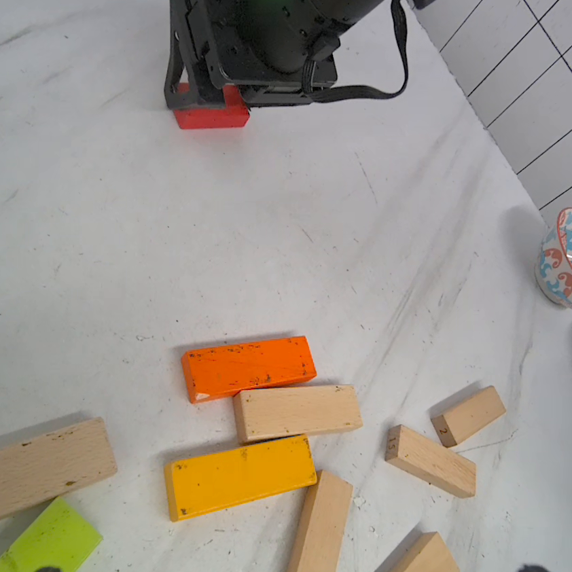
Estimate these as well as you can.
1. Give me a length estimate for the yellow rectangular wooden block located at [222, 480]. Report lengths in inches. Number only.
3.6
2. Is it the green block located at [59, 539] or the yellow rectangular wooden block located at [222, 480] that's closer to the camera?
green block
